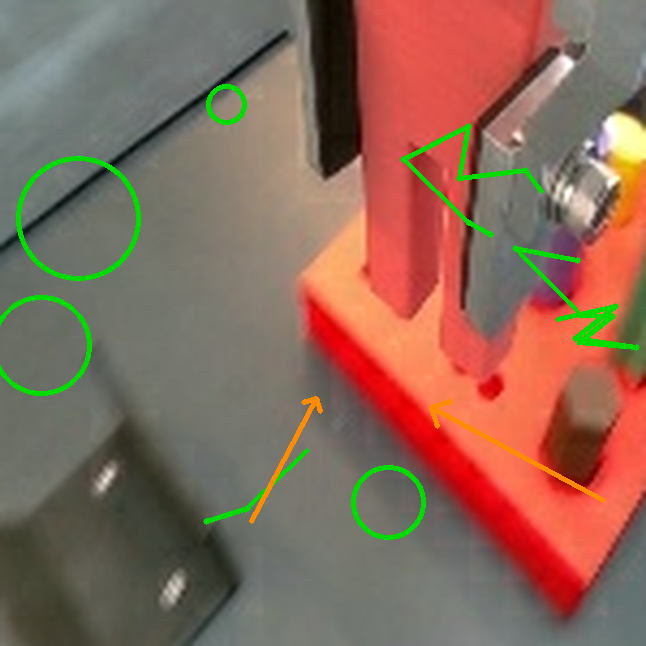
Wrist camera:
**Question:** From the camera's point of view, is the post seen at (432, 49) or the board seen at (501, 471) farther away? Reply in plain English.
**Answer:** The board is further.

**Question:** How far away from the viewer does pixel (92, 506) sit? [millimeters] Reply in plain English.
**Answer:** The depth is 441 millimetres.

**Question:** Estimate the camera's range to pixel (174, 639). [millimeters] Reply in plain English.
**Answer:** It's roughly 400 millimetres from the lens.

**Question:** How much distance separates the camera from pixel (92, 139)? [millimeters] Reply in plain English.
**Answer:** I'd estimate 570 millimetres.

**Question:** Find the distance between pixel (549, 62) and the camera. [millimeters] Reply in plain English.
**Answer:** About 95 millimetres.

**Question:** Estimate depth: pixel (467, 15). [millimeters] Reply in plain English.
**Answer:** Approximately 102 millimetres.

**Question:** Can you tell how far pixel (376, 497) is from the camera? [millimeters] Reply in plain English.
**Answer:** 434 millimetres.

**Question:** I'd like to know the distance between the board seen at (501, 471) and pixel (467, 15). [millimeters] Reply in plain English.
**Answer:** It comes to 307 millimetres.

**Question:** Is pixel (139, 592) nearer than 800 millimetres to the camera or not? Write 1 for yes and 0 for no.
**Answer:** 1

